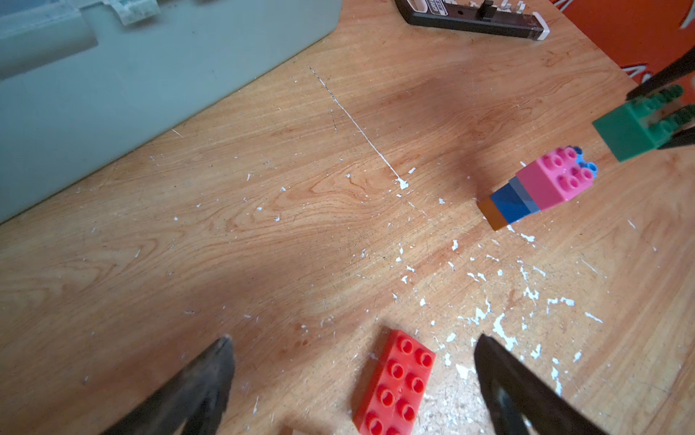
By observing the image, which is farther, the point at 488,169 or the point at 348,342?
the point at 488,169

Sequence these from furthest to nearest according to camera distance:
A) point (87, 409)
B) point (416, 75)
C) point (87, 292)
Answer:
point (416, 75) → point (87, 292) → point (87, 409)

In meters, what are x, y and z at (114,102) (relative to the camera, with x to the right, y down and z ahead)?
(-0.164, -0.069, 0.168)

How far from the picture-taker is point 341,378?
7.02 inches

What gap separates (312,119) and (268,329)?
196mm

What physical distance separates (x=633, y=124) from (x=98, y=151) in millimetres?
392

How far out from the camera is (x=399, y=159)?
0.268 metres

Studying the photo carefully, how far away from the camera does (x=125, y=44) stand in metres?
0.149

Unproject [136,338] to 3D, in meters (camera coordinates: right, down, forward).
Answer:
(-0.145, 0.080, 0.163)

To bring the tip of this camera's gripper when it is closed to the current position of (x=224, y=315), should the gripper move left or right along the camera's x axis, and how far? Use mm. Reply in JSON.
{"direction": "left", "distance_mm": 93}

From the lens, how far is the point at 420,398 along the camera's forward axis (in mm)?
167

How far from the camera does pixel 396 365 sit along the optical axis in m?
0.169

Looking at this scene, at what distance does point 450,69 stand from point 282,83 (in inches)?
9.44

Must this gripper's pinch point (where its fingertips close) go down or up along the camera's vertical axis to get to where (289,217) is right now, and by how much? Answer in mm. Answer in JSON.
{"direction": "up", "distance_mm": 45}

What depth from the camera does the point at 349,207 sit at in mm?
233

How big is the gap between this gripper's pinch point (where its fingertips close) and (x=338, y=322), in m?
0.103

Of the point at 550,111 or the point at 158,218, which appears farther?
the point at 550,111

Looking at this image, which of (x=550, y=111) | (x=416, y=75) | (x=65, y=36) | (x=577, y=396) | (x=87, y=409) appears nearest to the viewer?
(x=65, y=36)

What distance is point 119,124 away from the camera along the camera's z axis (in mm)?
181

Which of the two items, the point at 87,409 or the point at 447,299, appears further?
the point at 447,299

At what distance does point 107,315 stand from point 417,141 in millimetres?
305

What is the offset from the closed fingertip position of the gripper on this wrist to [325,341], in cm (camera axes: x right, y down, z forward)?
(-2.0, 4.3, 9.0)

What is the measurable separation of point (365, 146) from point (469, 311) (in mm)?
180

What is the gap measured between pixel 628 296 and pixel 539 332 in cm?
12.9

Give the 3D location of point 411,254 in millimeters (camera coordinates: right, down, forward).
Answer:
(55, 38, 227)

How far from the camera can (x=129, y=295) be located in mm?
171

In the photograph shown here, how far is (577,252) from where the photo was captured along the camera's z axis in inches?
10.55
